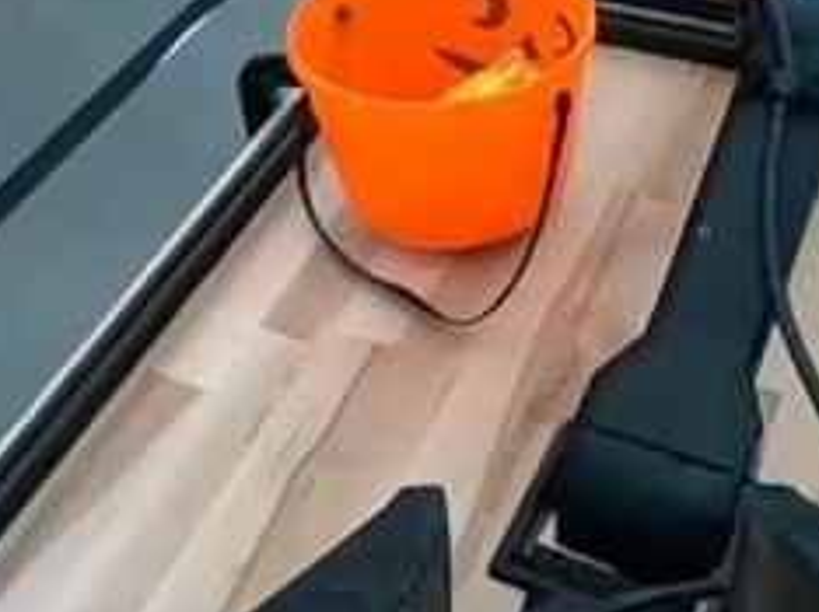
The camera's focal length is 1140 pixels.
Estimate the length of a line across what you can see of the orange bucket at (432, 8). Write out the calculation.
True span: about 15.2 cm
Opposite edges: (309, 96), (579, 96)
Span in the image = 579 - 309 = 270 px
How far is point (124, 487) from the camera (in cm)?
62.3
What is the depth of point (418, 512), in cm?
9.8
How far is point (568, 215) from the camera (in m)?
0.744
